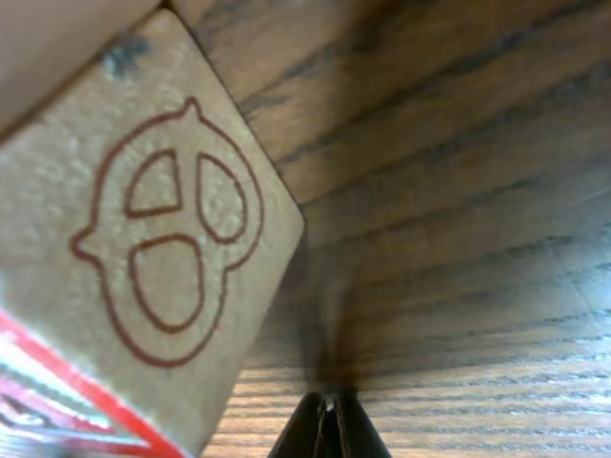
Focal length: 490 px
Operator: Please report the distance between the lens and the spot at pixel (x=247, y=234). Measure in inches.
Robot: The camera is 2.2 in from the spot at pixel (x=247, y=234).
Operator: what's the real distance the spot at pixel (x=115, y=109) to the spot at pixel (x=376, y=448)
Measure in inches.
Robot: Close to 2.2 in.
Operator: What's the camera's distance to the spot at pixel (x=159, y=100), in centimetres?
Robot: It's about 4.8 cm away.
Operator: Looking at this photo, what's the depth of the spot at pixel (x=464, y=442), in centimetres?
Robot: About 9.6 cm from the camera.
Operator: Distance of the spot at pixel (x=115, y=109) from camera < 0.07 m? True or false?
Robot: true
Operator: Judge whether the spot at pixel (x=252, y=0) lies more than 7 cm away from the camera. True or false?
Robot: false
